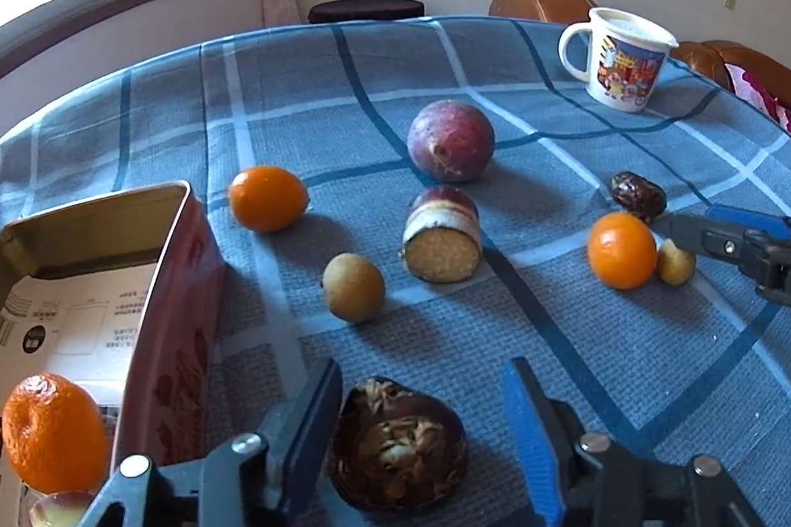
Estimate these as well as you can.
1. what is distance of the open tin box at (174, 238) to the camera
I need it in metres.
about 0.126m
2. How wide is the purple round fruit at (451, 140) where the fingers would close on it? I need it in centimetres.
about 5.2cm
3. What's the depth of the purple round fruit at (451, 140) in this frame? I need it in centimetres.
about 21.0cm
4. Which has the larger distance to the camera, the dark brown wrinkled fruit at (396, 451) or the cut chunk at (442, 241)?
the cut chunk
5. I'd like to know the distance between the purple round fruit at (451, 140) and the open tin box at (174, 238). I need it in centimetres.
about 15.0cm
